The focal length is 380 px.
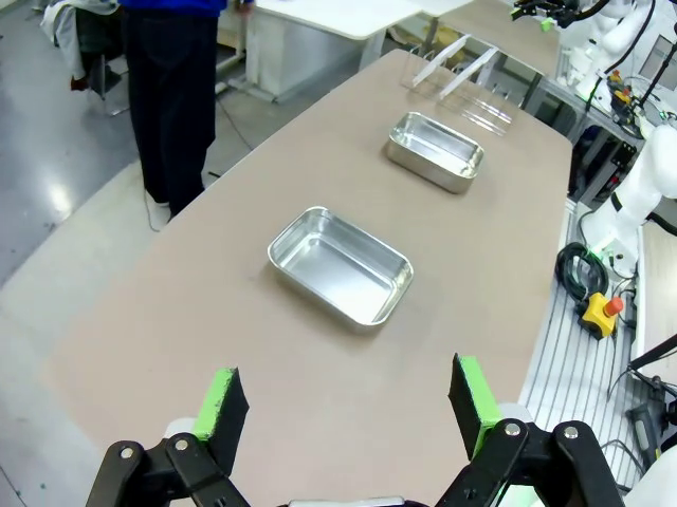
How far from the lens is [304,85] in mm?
2335

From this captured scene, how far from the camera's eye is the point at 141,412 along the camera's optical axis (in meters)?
0.413

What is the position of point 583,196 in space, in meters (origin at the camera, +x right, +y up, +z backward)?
(1.385, 0.445, -1.913)

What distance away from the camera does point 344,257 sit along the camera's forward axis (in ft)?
1.934

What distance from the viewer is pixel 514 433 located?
0.306 feet

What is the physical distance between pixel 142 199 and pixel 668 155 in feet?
6.571

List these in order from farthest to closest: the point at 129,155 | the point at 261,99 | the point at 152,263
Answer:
the point at 261,99
the point at 129,155
the point at 152,263

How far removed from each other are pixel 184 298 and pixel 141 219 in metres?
1.342

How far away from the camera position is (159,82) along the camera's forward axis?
3.046 ft

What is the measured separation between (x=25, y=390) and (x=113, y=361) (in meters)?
1.197

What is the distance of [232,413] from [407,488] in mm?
389

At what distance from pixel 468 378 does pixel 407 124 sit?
75.8 centimetres

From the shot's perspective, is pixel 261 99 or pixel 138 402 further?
pixel 261 99

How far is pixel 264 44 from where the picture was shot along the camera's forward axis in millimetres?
1945

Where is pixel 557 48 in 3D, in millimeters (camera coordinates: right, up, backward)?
(1148, 1222, -1599)

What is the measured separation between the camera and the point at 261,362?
48.1 centimetres

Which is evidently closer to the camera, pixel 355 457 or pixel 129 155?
pixel 355 457

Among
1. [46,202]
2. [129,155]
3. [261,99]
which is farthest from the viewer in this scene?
[261,99]

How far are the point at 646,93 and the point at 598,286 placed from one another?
1.467 m

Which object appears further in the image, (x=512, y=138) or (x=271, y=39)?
(x=271, y=39)

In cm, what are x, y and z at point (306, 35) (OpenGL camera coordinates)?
(-24.0, 142.9, -198.5)

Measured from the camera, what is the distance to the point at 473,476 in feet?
0.265

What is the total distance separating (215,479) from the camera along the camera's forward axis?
0.272ft
